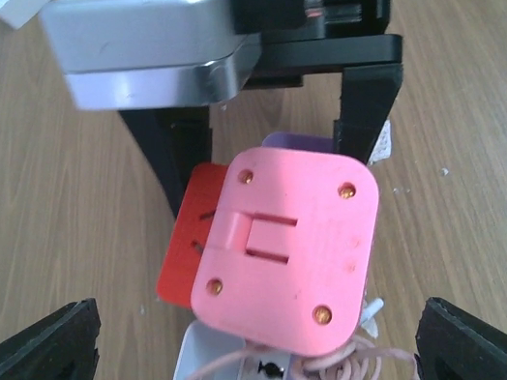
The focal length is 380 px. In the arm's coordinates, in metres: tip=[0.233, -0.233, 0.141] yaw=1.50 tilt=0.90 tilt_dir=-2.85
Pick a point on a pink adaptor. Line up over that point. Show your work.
Pink adaptor: at (281, 278)
Where the gripper would land: (282, 326)
Offset right in the image ≈ -0.001 m
Offset up in the image ≈ 0.013 m
Image right, in the arm's axes = (cos(yaw), sin(yaw)) = (cos(1.50), sin(1.50)) = (0.071, 0.997)
Image up, in the arm's axes = (-sin(yaw), cos(yaw)) = (-0.997, 0.071)
Move = offset right × image right + offset up × image up = -0.001 × (0.071, 0.997) + 0.013 × (-0.997, 0.071) = (-0.013, 0.000) m
Goal = tip + move = (0.233, -0.233) + (-0.013, 0.000) = (0.220, -0.233) m
Length of the move = √((-0.013)² + 0.000²) = 0.013 m
Lined up to begin with (within 0.02 m)? 0.013 < 0.02, so yes
